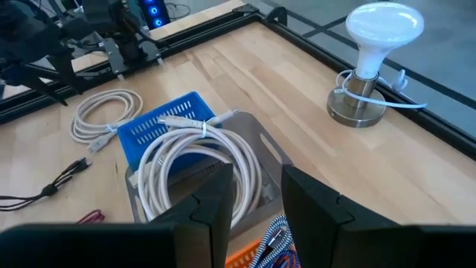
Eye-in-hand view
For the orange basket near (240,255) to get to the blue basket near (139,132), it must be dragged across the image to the left.
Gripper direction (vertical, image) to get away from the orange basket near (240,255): up.
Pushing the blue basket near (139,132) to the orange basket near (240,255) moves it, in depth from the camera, closer
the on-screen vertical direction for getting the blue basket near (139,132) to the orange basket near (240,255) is down
